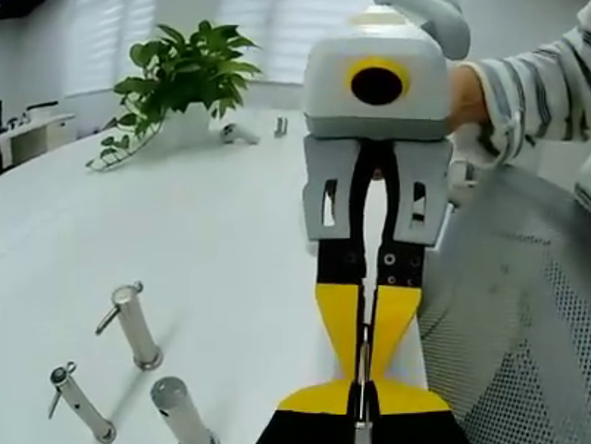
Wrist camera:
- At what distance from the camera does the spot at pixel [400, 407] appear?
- about 3.1 inches
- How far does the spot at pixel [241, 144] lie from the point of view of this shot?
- about 34.6 inches
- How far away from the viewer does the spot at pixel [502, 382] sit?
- about 6.5 inches
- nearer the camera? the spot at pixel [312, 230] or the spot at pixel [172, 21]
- the spot at pixel [312, 230]
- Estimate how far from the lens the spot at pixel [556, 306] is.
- about 6.3 inches
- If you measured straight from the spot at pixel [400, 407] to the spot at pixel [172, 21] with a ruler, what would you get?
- about 122.7 inches
